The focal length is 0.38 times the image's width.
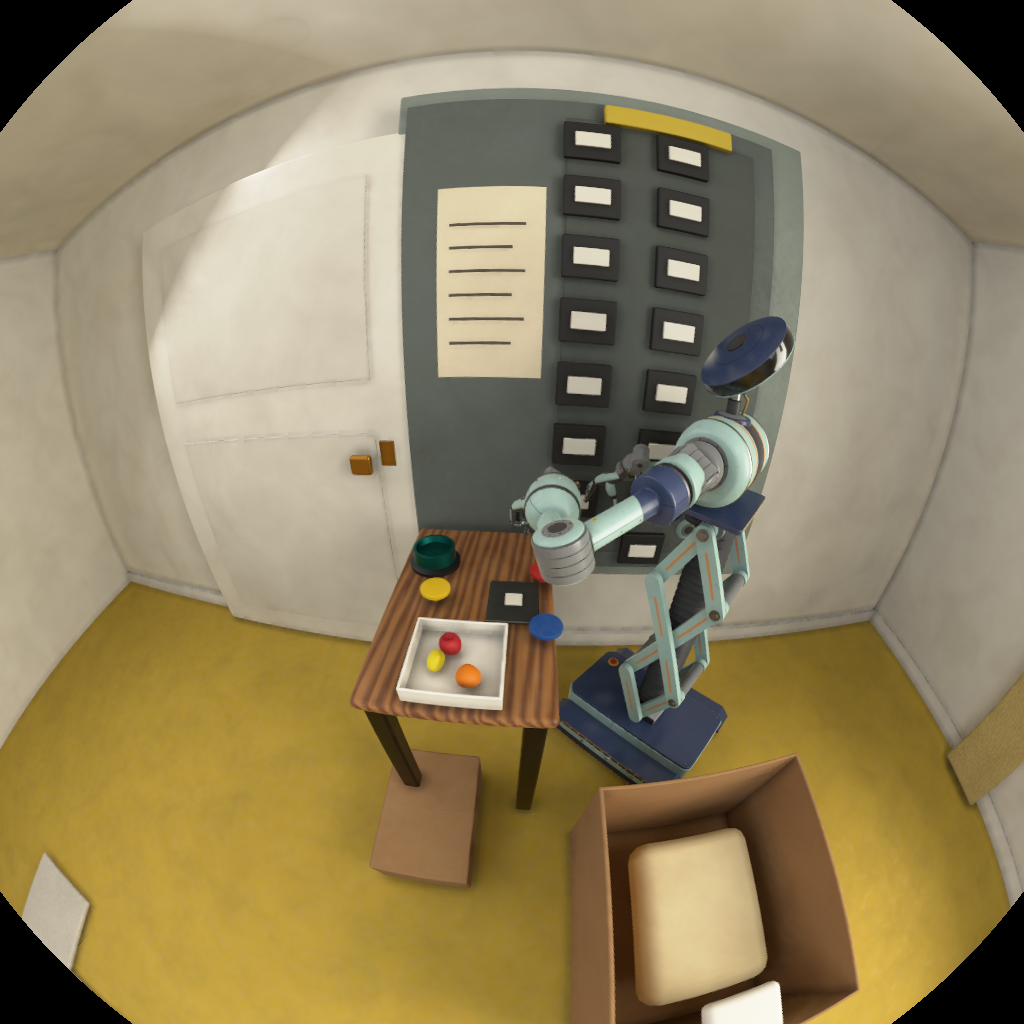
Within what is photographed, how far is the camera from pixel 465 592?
3.754 feet

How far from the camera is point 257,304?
3.505 ft

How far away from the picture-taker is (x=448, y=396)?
49.00 inches

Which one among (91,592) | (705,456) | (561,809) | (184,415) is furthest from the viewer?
(91,592)

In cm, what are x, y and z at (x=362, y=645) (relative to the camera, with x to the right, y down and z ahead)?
(-80.2, 71.7, 187.2)

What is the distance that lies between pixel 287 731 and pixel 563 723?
1.255m

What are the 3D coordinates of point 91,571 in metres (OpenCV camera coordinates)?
(-3.172, 0.449, 1.609)

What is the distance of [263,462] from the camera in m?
1.390

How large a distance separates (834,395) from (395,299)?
6.010ft

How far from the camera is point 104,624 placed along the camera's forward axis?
1.584 meters

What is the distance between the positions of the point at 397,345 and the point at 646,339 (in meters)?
0.823

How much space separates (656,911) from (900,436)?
7.690 ft

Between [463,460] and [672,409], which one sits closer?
[672,409]

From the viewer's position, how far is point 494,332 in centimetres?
113.3

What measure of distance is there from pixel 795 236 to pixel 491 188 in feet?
3.563

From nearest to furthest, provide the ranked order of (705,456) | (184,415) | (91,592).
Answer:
(705,456) < (184,415) < (91,592)

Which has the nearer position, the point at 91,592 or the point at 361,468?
the point at 361,468

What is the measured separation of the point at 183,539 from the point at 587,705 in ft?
8.128

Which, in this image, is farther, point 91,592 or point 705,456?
point 91,592

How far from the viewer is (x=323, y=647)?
1827 millimetres

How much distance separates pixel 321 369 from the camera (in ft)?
3.944

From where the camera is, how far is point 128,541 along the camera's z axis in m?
1.856

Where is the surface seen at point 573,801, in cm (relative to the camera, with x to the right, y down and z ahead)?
(23.9, 112.4, 118.5)
